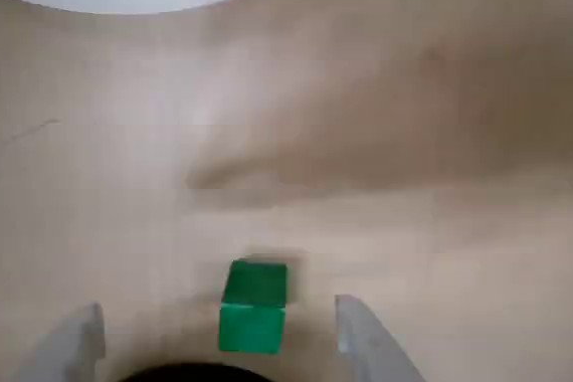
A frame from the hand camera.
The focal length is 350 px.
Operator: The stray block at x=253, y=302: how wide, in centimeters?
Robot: ~2.0 centimeters
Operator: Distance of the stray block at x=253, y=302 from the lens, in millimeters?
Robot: ~113 millimeters
